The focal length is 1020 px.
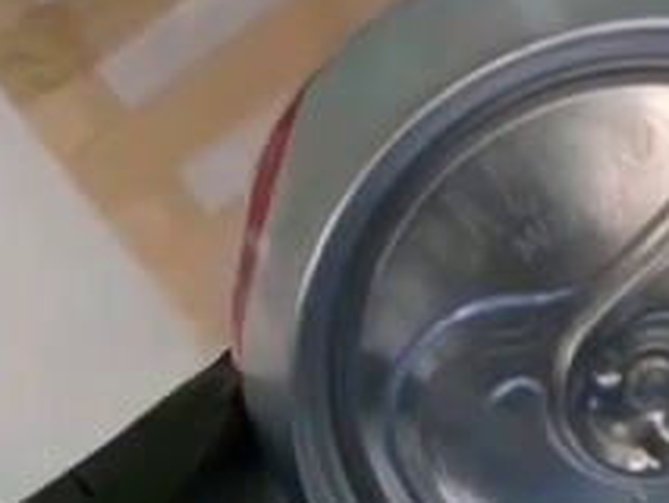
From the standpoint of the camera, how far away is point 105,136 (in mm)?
213

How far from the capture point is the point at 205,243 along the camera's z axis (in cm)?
21.6

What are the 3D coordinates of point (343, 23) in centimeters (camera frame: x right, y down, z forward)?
(0.3, -4.8, 21.8)

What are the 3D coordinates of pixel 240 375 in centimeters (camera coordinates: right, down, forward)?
(-0.8, 1.1, 9.6)

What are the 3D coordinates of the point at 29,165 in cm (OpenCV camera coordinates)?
(-10.5, -3.1, 37.9)

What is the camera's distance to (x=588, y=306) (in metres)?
0.076

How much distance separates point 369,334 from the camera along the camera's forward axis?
0.080 metres

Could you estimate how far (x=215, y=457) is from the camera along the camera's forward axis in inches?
3.17

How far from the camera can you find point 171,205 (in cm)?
21.5

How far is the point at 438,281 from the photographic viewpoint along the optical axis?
0.078 meters

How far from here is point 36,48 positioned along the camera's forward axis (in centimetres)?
21.2

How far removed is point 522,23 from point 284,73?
0.472 feet

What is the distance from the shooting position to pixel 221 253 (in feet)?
0.712
